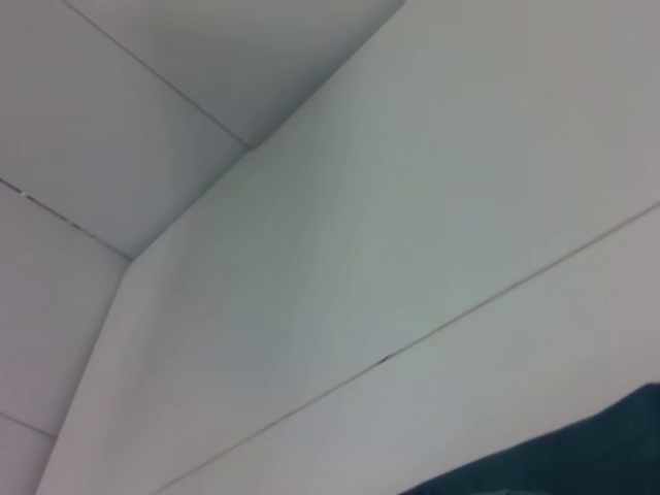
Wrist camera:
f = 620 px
In three-dimensional space, how far apart are the point at (x=226, y=56) and the point at (x=474, y=235)? (Unit: centimeters) Leave out the unit.
61.8
How far is it from the point at (x=110, y=176) over to the point at (x=265, y=85)? (Unit: centimeters) Leave out the unit.
35.2
Quick sanity check: the point at (x=51, y=347) more than 260 cm out from the camera? Reply YES or NO.
NO
